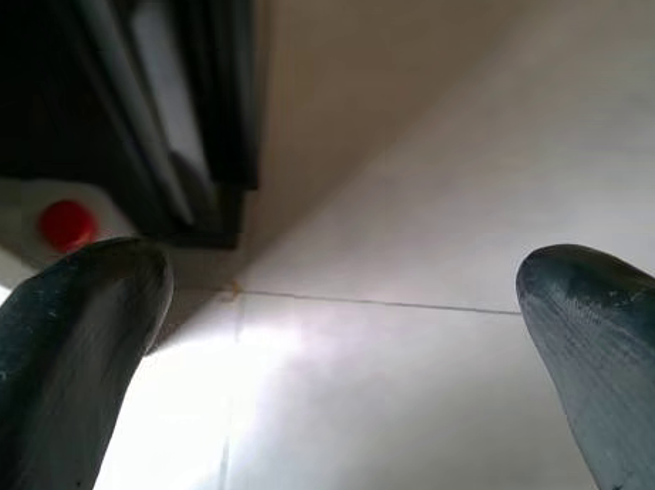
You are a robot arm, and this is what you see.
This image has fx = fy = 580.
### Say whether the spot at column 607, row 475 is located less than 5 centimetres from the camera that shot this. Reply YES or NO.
NO

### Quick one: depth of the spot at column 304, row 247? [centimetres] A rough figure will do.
73 centimetres

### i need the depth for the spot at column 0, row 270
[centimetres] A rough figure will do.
29 centimetres

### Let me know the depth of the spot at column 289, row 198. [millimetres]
753 millimetres

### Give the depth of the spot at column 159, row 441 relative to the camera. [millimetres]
632 millimetres

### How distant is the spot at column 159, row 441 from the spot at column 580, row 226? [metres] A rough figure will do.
0.61 metres

